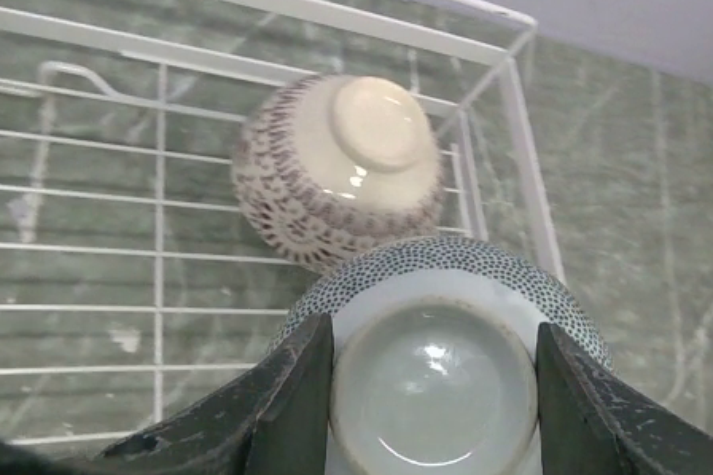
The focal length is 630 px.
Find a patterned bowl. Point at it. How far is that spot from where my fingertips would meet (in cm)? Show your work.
Where the fingertips would meet: pixel (452, 336), depth ≈ 14.9 cm
Patterned bowl: pixel (338, 161), depth ≈ 28.1 cm
Ahead = object depth - fingertip depth = 28.1 - 14.9 = 13.2 cm
Right of the fingertips ≈ -5.0 cm
Down from the fingertips ≈ -6.2 cm
Straight-line distance = √(ahead² + right² + down²) = √(13.2² + (-5.0)² + (-6.2)²) = 15.4 cm
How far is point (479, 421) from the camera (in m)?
0.14
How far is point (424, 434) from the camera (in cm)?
14.2
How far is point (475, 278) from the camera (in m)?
0.17
